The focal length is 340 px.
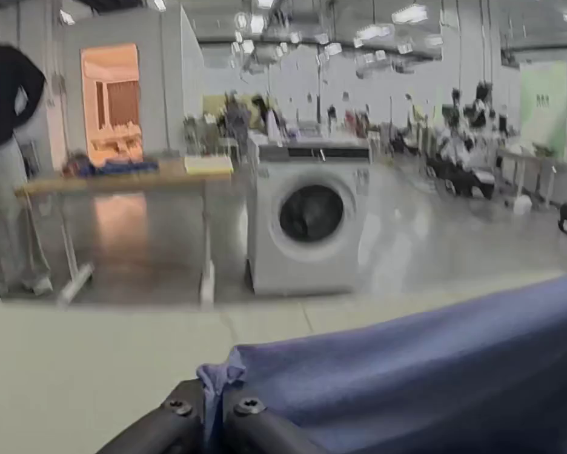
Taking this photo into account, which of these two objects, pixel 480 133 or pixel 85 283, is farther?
pixel 480 133

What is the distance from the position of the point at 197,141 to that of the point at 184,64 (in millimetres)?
1549

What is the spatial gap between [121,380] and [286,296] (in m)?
1.417

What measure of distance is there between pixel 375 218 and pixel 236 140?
10.115 feet

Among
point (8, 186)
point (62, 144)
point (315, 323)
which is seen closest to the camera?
point (315, 323)

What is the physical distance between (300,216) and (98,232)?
1972 millimetres

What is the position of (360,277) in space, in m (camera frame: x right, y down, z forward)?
(0.525, 0.338, 2.294)

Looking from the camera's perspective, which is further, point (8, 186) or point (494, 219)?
point (494, 219)

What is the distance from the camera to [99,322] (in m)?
0.642

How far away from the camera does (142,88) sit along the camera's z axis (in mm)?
5644

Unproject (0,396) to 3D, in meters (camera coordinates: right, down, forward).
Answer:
(-0.452, 0.288, 0.384)

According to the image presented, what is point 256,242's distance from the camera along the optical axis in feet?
5.775

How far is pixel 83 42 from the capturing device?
508.3 cm

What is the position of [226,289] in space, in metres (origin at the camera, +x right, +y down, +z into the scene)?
(-0.321, 0.357, 1.916)

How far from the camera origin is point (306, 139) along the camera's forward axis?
1679 mm

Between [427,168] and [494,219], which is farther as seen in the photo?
[427,168]

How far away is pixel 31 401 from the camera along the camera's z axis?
0.399m

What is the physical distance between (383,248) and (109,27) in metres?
6.003

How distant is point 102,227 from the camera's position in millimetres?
2871

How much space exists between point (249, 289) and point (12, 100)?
5.504 ft

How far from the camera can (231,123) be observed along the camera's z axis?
580.8 cm

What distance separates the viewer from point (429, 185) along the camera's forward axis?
17.175ft

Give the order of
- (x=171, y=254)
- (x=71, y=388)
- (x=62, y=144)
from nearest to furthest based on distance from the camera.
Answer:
(x=71, y=388)
(x=171, y=254)
(x=62, y=144)
